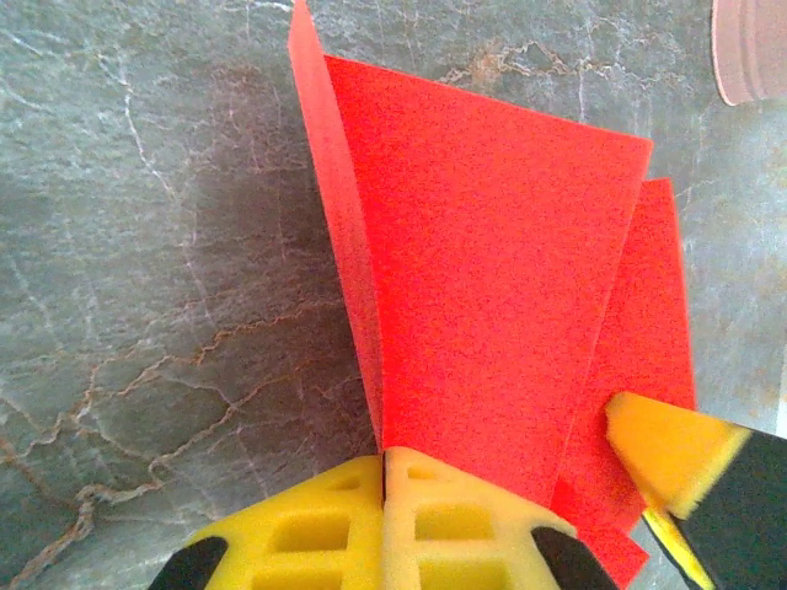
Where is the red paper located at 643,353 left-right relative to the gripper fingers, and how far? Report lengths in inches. 3.5 inches to the right
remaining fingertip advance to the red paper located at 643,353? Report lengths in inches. 3.1 inches
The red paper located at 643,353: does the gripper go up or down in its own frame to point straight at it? down
